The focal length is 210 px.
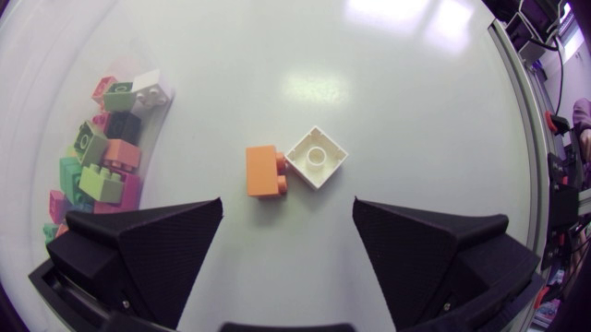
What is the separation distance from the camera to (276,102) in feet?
0.581

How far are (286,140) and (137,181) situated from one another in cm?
14.0

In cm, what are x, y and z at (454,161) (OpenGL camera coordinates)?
(16.0, -1.1, -15.2)

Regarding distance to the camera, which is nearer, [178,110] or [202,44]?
[178,110]

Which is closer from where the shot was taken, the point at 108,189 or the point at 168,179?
the point at 108,189

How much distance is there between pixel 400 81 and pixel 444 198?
12.0 cm

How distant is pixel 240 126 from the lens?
6.81 inches

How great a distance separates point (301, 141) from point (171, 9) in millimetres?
312

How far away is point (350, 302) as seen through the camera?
0.416ft

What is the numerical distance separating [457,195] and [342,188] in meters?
0.117

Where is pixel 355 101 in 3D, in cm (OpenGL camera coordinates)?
(6.0, 4.3, -17.3)

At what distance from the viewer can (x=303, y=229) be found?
14.7 centimetres

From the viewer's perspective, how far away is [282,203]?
153 millimetres

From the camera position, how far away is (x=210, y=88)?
186 millimetres

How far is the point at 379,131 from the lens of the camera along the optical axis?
16.5 centimetres

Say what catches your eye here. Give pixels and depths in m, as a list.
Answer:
- square white duplo brick (316, 157): 0.145 m
- small orange duplo brick (263, 172): 0.129 m

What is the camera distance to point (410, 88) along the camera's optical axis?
175 mm

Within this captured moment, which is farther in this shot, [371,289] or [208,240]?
[371,289]
